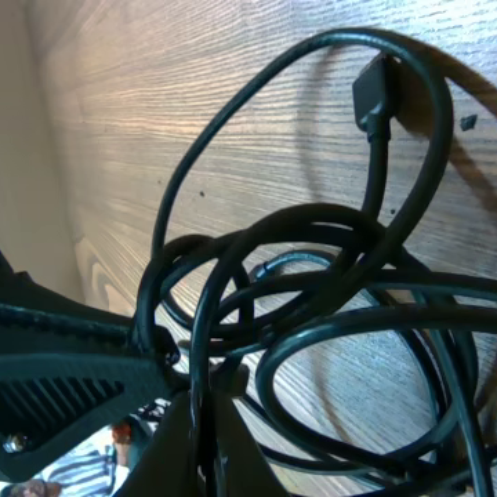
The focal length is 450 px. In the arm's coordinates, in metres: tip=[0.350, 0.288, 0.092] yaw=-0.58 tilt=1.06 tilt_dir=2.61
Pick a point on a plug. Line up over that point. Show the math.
Plug: at (376, 84)
Going straight down, the gripper lands at: (490, 288)
Gap right in the picture ≈ -0.047 m
Gap up in the picture ≈ 0.055 m
Picture right, in the arm's axes = (cos(yaw), sin(yaw)) = (cos(-0.58), sin(-0.58)) = (0.836, -0.548)
Picture up, in the arm's axes = (-sin(yaw), cos(yaw)) = (0.548, 0.836)
Move = gap right * picture right + gap up * picture up = -0.047 * (0.836, -0.548) + 0.055 * (0.548, 0.836) = (-0.009, 0.072) m
Target = tip + move = (0.350, 0.288) + (-0.009, 0.072) = (0.341, 0.360) m
Distance to move = sqrt((-0.009)^2 + 0.072^2) = 0.073 m
Lined up to begin with (within 0.02 m)? 0.073 >= 0.02, so no
